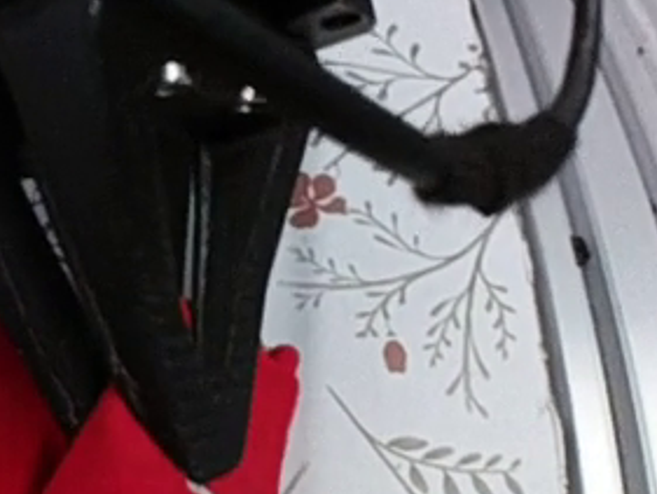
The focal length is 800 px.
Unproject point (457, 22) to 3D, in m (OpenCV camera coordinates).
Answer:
(0.045, -0.075, 0.262)

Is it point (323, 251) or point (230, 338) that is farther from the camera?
point (323, 251)

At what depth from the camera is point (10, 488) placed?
0.134m

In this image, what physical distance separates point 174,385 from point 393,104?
0.451ft

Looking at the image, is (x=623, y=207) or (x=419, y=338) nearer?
(x=419, y=338)

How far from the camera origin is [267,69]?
73mm

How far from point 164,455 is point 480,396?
3.31 inches

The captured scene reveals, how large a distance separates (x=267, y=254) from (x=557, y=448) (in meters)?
0.080

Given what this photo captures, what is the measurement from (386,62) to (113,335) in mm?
155

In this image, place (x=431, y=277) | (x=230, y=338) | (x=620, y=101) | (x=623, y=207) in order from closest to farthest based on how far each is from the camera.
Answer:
(x=230, y=338) → (x=431, y=277) → (x=623, y=207) → (x=620, y=101)

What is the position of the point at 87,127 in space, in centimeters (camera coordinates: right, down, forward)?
(-3.3, -1.6, 10.4)

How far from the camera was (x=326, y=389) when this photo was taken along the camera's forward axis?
0.172m

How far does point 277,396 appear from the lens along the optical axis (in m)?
0.151

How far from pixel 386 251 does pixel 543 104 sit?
0.275 ft

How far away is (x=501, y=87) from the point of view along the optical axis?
9.58 inches

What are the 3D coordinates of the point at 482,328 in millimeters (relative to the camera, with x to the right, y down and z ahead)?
(37, 19, 187)

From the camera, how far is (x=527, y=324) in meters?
0.189

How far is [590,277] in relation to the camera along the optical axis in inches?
8.03

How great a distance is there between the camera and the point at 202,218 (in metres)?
0.142

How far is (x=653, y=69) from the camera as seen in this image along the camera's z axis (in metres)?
0.259

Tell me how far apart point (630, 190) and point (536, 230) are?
0.038 meters

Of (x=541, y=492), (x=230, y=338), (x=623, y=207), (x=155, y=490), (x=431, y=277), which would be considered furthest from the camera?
(x=623, y=207)

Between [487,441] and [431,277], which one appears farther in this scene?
[431,277]
